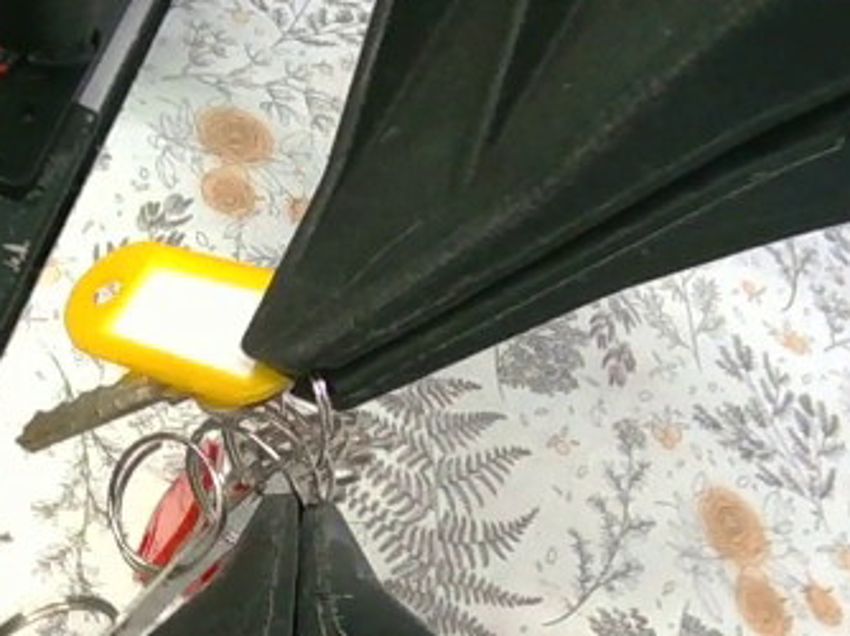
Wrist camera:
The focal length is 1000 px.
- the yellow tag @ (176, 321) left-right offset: Left by 1.9 centimetres.
